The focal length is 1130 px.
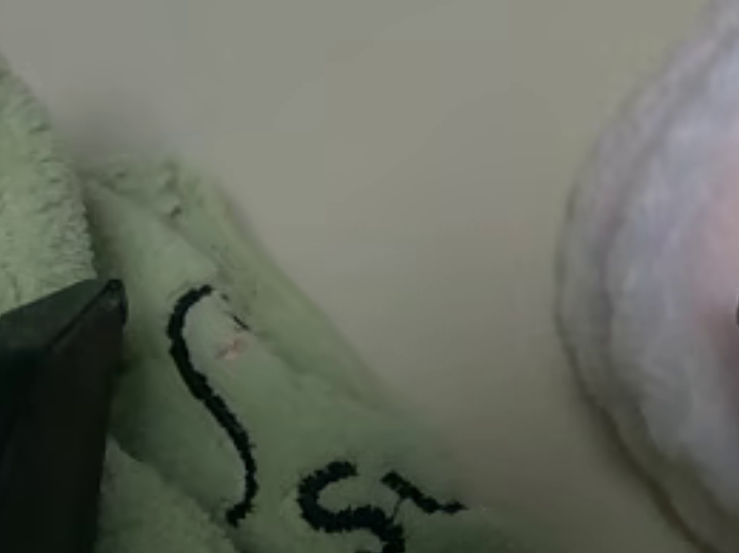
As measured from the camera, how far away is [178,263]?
5.82 inches

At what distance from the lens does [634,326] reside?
0.148 metres

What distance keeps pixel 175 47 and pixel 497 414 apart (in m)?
0.095

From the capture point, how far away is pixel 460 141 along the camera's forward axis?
0.179 m

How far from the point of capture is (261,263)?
0.179 metres

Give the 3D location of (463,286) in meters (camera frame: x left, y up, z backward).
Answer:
(-0.014, -0.001, -0.168)

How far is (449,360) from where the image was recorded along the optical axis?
0.164 m

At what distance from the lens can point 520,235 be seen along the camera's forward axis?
0.169m

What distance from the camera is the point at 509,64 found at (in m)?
0.182

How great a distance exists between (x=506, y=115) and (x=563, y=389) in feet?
0.150

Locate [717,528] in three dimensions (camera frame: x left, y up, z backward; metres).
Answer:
(-0.042, -0.030, -0.141)

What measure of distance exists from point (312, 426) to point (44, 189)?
43mm

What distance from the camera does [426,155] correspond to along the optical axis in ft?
0.590

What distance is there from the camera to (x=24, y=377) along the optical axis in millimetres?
95

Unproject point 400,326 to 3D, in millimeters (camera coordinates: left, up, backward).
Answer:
(-5, -7, -169)

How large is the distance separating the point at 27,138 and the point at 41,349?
0.145 ft

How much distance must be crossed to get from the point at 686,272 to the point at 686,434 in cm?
2.1

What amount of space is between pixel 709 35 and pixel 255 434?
8.9cm
